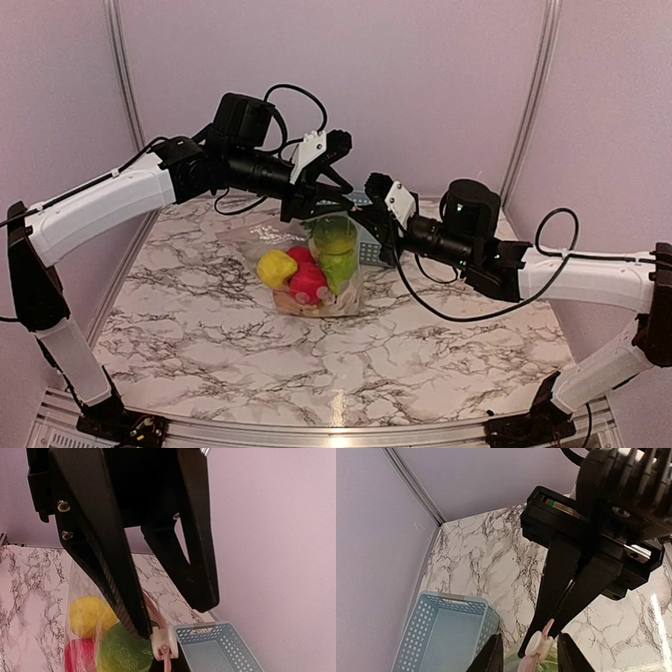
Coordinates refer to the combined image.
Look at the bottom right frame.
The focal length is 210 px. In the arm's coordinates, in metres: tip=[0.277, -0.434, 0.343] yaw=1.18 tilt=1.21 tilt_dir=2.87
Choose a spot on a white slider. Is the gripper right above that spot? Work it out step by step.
White slider: at (543, 644)
Where the gripper would land: (538, 649)
Gap right in the image ≈ 0.003 m
Gap up in the image ≈ 0.003 m
Image right, in the arm's axes = (cos(yaw), sin(yaw)) = (cos(1.18), sin(1.18)) = (0.381, 0.925)
Image up, in the arm's axes = (-sin(yaw), cos(yaw)) = (-0.925, 0.381)
Move = gap right × image right + gap up × image up = 0.003 × (0.381, 0.925) + 0.003 × (-0.925, 0.381) = (-0.002, 0.004) m
Target = tip + move = (0.277, -0.434) + (-0.002, 0.004) = (0.275, -0.430) m
Distance to move = √((-0.002)² + 0.004²) = 0.004 m
Lined up (within 0.02 m)? 0.004 < 0.02, so yes
